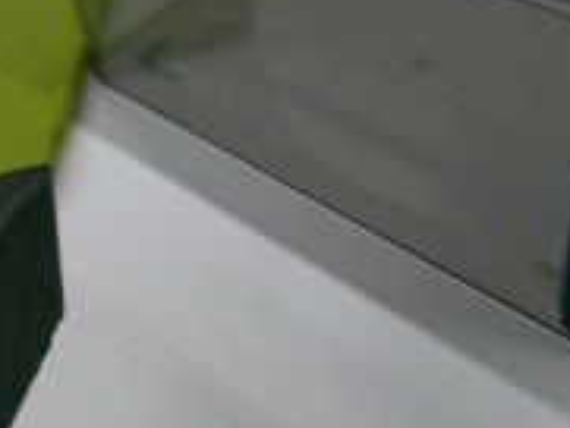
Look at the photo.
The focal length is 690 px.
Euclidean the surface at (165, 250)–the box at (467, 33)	4.5 in.
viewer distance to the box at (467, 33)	5.8 in.
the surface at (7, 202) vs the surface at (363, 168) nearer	The surface at (7, 202).
